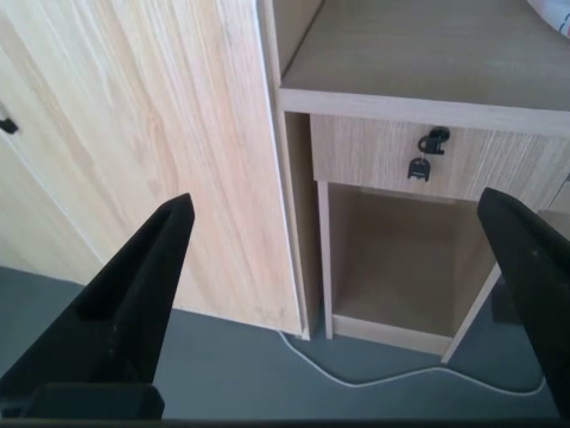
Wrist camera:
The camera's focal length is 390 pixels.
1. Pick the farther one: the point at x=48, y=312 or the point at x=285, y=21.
the point at x=48, y=312
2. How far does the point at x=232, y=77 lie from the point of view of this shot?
roughly 0.423 m
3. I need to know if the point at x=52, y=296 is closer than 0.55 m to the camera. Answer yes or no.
no
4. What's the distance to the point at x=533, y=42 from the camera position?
roughly 0.431 m
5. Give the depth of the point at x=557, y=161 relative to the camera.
roughly 0.405 m
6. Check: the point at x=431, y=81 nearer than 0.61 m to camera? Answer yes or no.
yes
